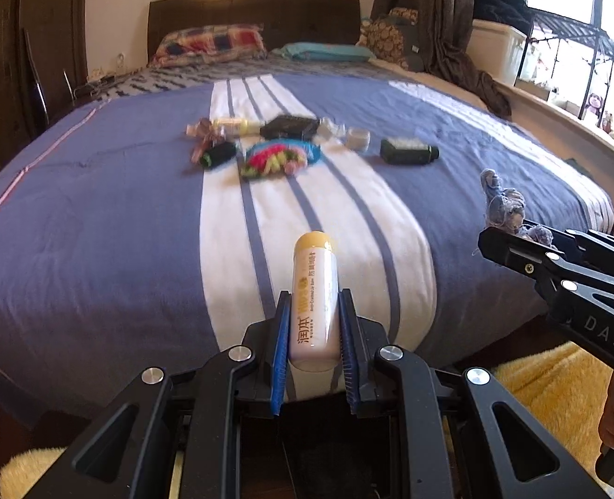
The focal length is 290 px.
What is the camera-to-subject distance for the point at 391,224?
0.843ft

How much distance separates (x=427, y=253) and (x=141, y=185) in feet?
1.067

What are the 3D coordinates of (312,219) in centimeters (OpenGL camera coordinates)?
(0.5, 2.7, -25.5)

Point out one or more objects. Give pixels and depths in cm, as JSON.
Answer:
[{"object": "bed", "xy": [83, 216], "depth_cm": 25.1}, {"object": "white tube", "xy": [313, 300], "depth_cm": 10.7}]

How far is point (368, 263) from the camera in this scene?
235 millimetres

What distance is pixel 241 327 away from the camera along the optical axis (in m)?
0.214

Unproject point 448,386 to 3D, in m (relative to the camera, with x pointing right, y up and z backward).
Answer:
(0.038, -0.039, -0.066)

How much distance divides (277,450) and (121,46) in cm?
229.6

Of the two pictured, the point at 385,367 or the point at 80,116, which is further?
the point at 80,116

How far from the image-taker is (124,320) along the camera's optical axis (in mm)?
192

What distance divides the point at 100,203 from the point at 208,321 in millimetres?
206

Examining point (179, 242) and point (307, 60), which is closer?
point (179, 242)

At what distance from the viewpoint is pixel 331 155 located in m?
0.362

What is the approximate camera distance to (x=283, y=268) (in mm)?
222

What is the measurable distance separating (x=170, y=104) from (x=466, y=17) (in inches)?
59.99

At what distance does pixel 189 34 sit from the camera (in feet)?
3.842

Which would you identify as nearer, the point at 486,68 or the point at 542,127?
the point at 542,127

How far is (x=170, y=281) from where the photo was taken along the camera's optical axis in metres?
0.208
